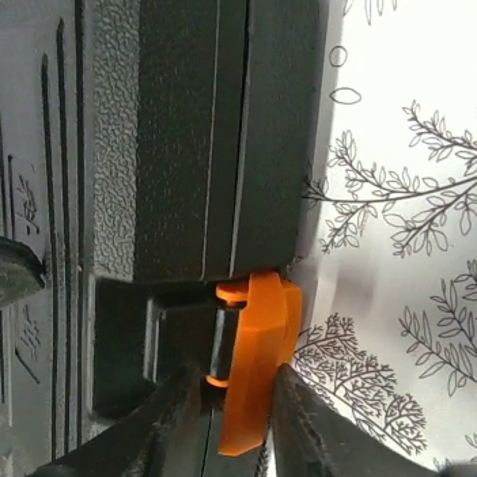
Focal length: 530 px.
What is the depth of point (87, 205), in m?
0.133
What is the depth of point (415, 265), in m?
0.137
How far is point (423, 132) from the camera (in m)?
0.130
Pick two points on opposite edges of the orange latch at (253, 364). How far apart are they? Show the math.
Physical size ≈ 5.2 cm
Edge pixels: (245, 452), (262, 273)
Size in the image = √((262 − 245)² + (452 − 273)²) = 180 px
